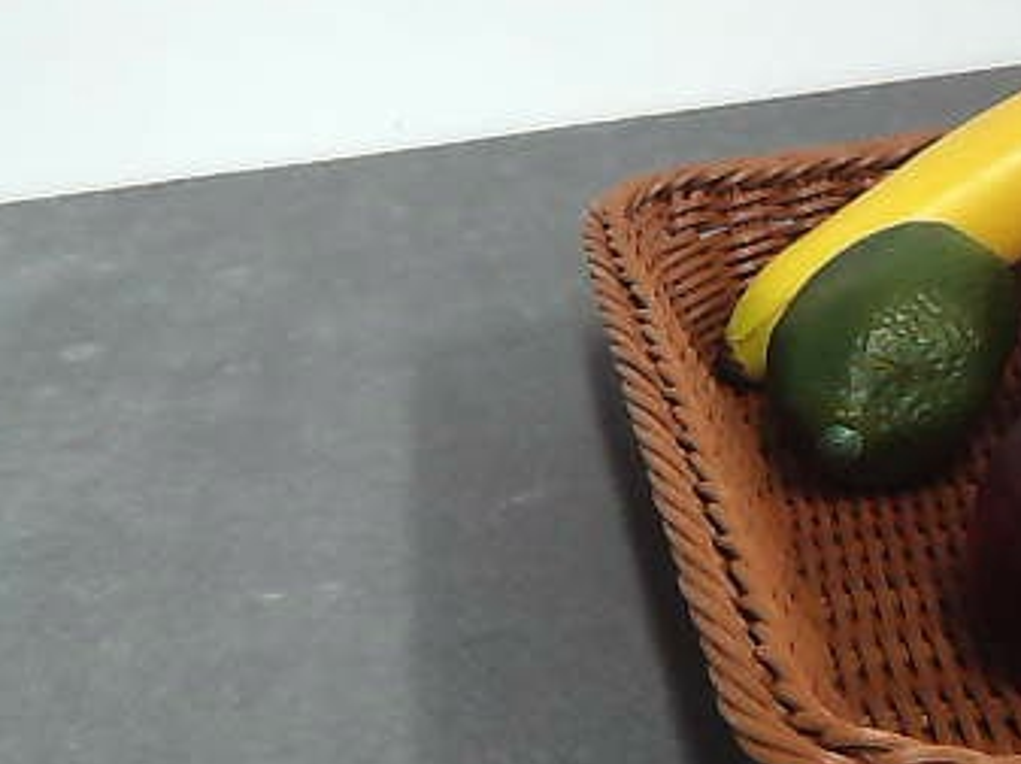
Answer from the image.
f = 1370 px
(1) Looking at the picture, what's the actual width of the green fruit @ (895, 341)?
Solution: 53 mm
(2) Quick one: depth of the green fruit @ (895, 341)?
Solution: 329 mm
